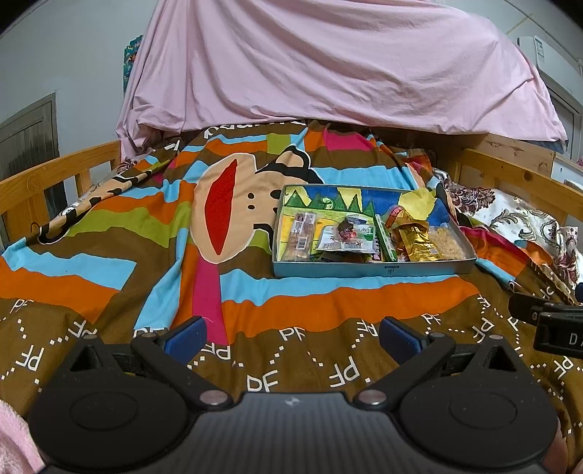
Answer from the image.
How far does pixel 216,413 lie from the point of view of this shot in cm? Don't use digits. Five centimetres
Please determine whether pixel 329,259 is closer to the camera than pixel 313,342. No
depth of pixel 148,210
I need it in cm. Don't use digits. Forty-five centimetres
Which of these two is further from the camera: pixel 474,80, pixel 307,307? Pixel 474,80
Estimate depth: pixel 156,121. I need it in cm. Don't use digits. Seventy-one centimetres
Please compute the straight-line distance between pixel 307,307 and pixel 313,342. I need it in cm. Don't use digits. Seven centimetres
